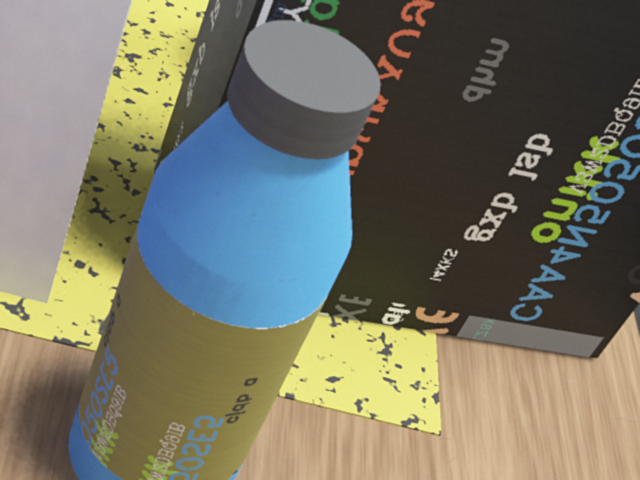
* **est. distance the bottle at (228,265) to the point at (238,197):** 1.6 cm
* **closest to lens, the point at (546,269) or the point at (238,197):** the point at (238,197)
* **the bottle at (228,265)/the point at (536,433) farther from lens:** the point at (536,433)
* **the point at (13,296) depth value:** 36.7 cm
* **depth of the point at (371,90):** 25.5 cm
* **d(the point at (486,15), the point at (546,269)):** 10.6 cm
